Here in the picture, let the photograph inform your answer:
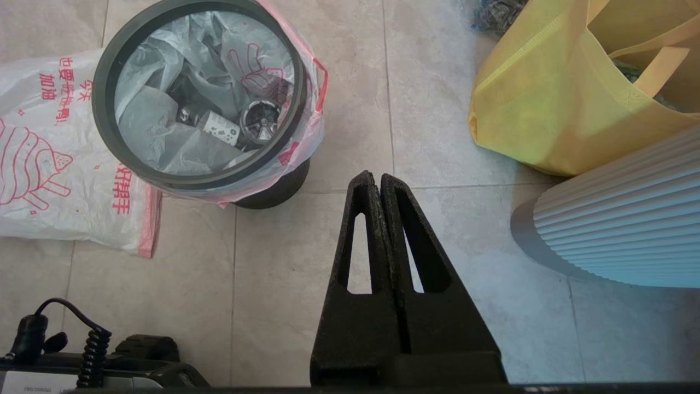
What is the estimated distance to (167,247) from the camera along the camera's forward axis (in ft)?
2.183

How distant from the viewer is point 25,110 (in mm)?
626

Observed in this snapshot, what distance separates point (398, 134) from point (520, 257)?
1.075 feet

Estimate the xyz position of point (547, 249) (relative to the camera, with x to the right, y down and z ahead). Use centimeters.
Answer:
(32.6, 8.8, 57.5)

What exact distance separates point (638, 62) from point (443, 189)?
0.340 m

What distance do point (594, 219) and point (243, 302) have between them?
562 millimetres

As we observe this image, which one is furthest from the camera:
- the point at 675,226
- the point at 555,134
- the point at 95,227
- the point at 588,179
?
the point at 95,227

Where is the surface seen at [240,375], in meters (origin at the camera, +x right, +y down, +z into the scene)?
(-0.189, 0.312, 0.612)

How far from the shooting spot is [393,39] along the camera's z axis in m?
0.745

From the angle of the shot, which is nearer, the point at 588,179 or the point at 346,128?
the point at 588,179

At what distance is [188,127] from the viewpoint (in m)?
0.479

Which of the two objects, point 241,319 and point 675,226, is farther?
point 241,319

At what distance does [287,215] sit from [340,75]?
0.309 meters

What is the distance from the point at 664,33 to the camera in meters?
0.423

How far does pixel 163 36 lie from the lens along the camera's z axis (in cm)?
47.5

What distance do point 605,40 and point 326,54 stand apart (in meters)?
0.486

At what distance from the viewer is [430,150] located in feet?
2.283

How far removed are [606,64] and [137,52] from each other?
56.7cm

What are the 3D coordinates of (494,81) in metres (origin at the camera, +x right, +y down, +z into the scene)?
(0.252, -0.198, 0.608)

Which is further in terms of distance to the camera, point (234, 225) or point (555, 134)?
point (234, 225)

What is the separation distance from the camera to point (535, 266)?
0.647 metres

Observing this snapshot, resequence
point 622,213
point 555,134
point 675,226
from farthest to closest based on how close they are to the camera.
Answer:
point 555,134 > point 622,213 > point 675,226

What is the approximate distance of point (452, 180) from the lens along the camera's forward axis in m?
0.683
